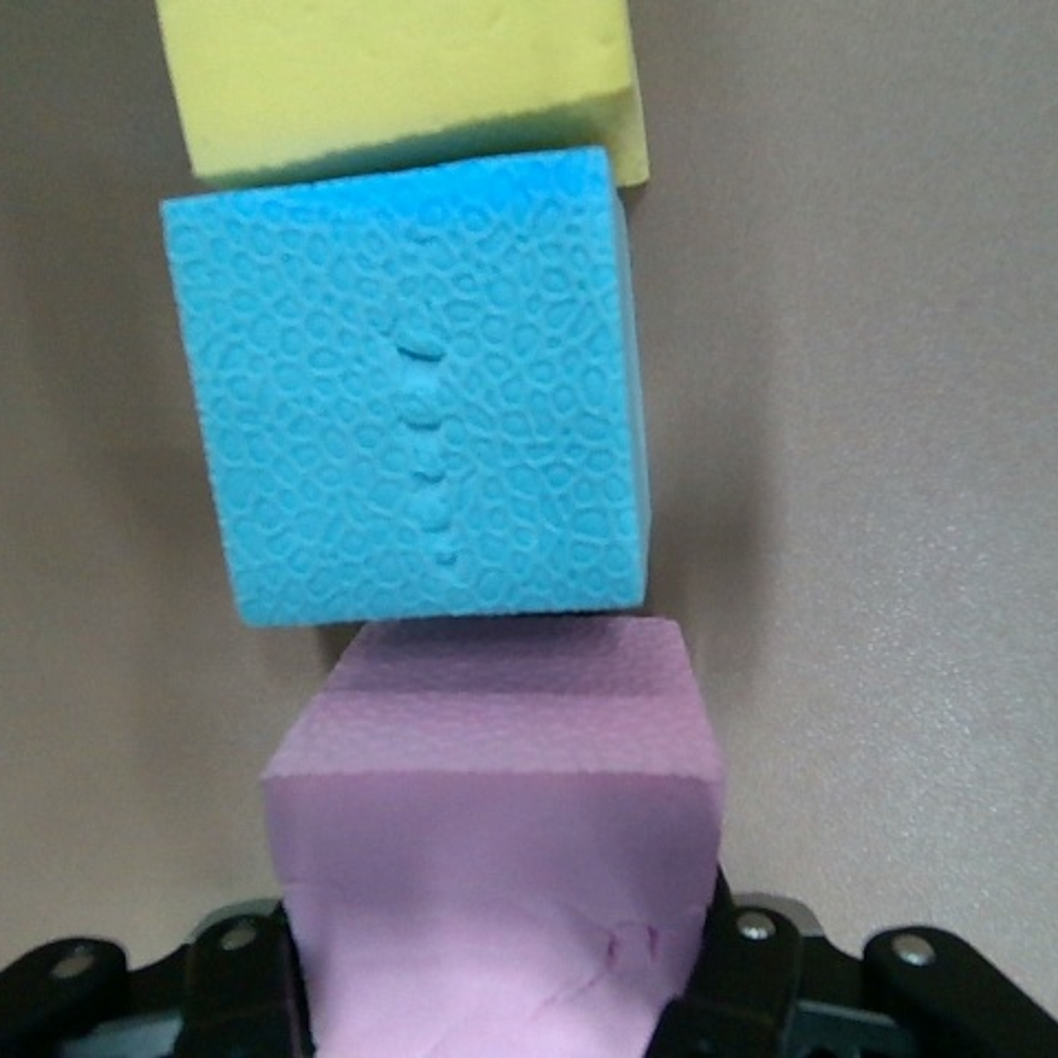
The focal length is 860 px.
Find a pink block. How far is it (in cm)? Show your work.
Location: (497, 792)
Opposite edges: (272, 837), (717, 837)
Apparent size = 717 - 272 = 445 px
True size ≈ 6.0 cm
Distance from the camera = focal length × true size / apparent size = 860 × 6.0 / 445 = 11.6 cm
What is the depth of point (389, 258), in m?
0.106
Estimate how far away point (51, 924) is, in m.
0.212
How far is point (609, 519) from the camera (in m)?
0.110
